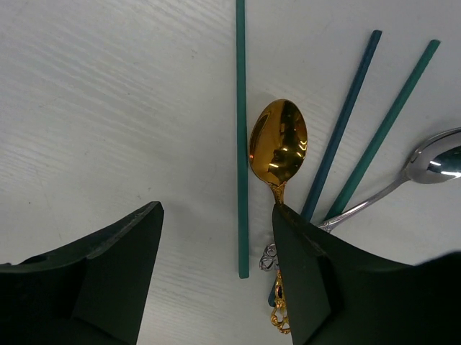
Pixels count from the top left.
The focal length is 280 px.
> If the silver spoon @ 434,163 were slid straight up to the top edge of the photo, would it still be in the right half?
yes
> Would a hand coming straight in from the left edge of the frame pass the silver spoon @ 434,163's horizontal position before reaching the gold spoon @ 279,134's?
no
